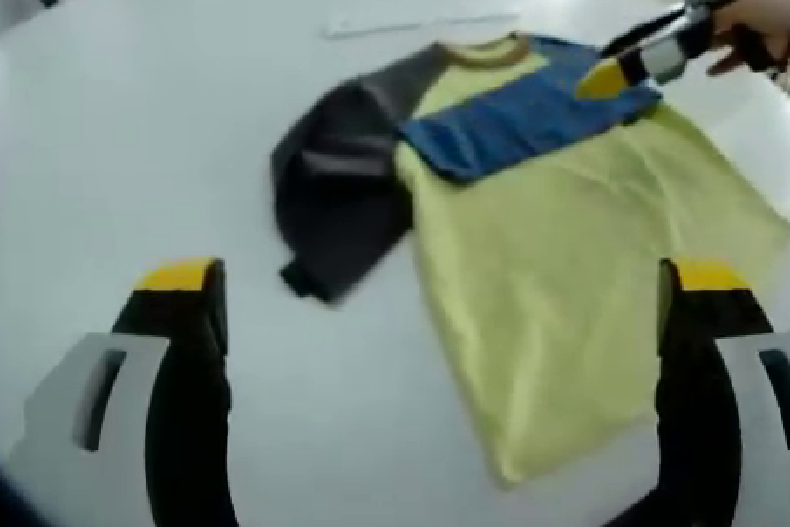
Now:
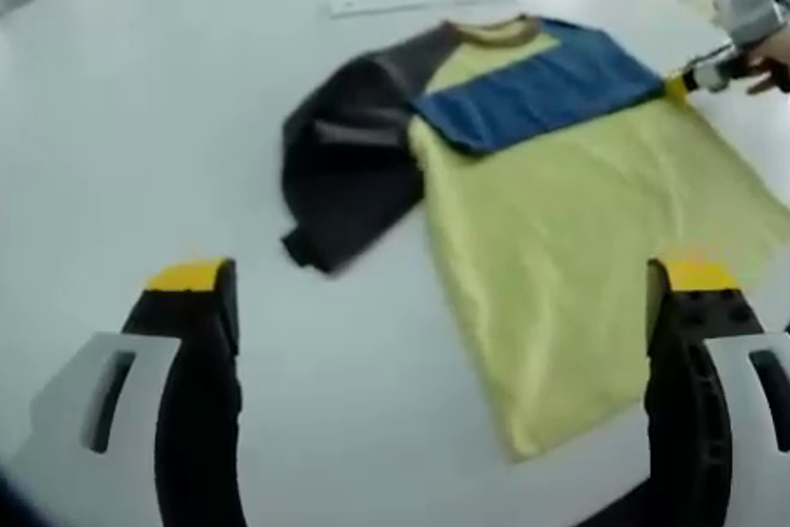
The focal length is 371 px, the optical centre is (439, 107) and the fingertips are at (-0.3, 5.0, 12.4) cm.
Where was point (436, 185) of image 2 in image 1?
[424, 215]
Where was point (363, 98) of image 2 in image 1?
[350, 126]
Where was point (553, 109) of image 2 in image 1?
[543, 130]
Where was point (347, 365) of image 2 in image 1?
[341, 394]
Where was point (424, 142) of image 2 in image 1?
[411, 170]
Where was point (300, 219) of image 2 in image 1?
[295, 250]
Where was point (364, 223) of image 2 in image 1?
[356, 254]
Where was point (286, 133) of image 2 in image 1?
[275, 163]
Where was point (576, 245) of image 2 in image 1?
[566, 271]
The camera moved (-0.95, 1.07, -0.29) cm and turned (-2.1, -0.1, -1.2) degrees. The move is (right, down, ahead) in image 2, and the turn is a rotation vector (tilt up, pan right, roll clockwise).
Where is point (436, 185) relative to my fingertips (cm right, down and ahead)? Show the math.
Match in image 1: (424, 215)
Lens distortion: too large to triangulate
Estimated depth ≈ 27.1 cm
Right of the camera = (x - centre x) · depth / focal length = (436 - 439) · 27.1 / 371 = -0.2 cm
Down from the camera = (y - centre y) · depth / focal length = (185 - 107) · 27.1 / 371 = 5.7 cm
From the fingertips = (right, down, depth) - fingertips = (-0.2, 5.7, 27.1) - (-0.3, 5.0, 12.4) = (0.1, 0.7, 14.7) cm
Between the fingers? no
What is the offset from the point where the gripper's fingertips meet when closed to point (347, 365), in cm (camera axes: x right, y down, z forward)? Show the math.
Match in image 1: (341, 394)
Lens distortion: too large to triangulate
Estimated depth ≈ 17.0 cm
Right of the camera ≈ -5.3 cm
Down from the camera ≈ 14.8 cm
From the fingertips = (right, down, depth) - fingertips = (-5.3, 14.8, 17.0) - (-0.3, 5.0, 12.4) = (-5.0, 9.8, 4.6) cm
Between the fingers? no
